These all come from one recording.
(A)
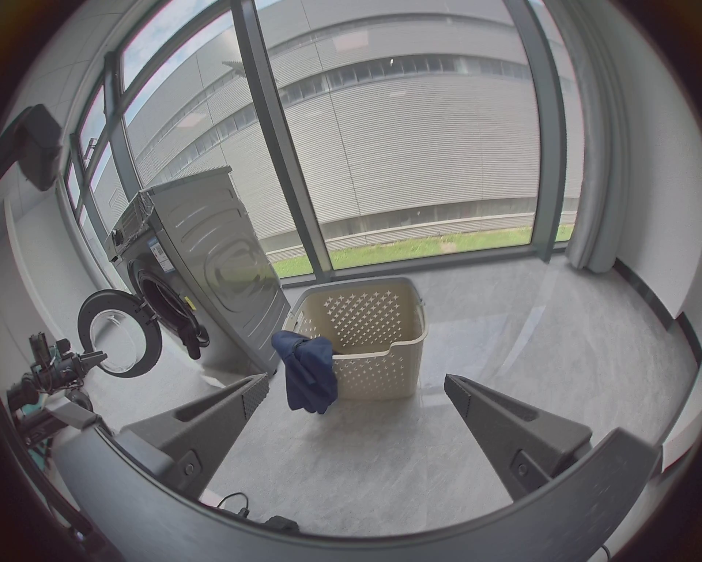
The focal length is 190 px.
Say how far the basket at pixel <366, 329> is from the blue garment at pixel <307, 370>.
Somewhere around 34.7 centimetres.
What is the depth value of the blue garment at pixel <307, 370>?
Its depth is about 42.2 centimetres.
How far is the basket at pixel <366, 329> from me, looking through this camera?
Looks like 72.6 centimetres.
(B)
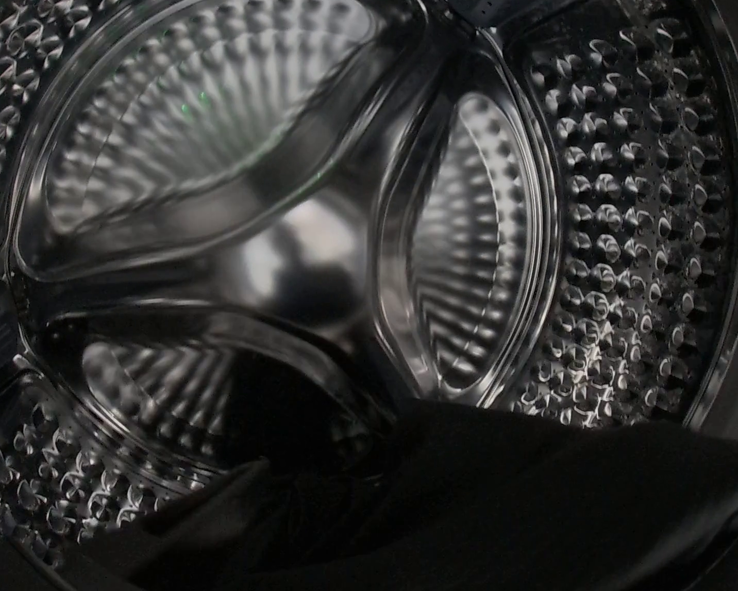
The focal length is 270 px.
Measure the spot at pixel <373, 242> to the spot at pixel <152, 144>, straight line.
The distance is about 16.3 centimetres.
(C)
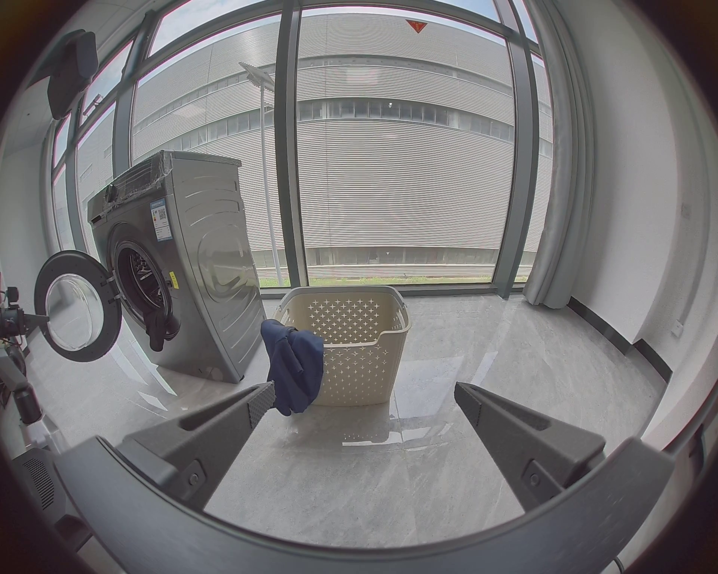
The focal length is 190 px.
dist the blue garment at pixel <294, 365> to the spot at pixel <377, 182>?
Around 106.2 centimetres.
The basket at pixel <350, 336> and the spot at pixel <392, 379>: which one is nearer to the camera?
The closer one is the spot at pixel <392, 379>.
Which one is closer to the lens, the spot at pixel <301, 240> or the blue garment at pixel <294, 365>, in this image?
The blue garment at pixel <294, 365>, it seems.
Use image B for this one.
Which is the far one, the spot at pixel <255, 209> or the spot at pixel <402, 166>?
The spot at pixel <402, 166> lies farther out.
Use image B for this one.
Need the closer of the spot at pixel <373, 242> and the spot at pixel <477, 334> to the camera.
The nearer one is the spot at pixel <373, 242>.
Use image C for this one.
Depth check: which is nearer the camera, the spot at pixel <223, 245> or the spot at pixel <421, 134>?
Going with the spot at pixel <223, 245>.
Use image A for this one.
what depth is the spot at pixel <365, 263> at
That's 128.3 centimetres.
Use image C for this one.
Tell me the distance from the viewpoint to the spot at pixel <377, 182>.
It's 106.9 centimetres away.
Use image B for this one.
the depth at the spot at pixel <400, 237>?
Close to 17.7 centimetres.
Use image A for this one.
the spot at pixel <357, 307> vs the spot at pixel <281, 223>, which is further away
The farther one is the spot at pixel <281, 223>.
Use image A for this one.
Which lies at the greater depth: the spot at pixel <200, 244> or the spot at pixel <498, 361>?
It's the spot at pixel <498, 361>.
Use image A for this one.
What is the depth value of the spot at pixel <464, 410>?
Its depth is about 7.3 centimetres.
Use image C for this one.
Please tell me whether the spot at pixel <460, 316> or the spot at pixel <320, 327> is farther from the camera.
The spot at pixel <460, 316>, I'd say.
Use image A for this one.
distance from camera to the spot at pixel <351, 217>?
About 111.2 centimetres from the camera.
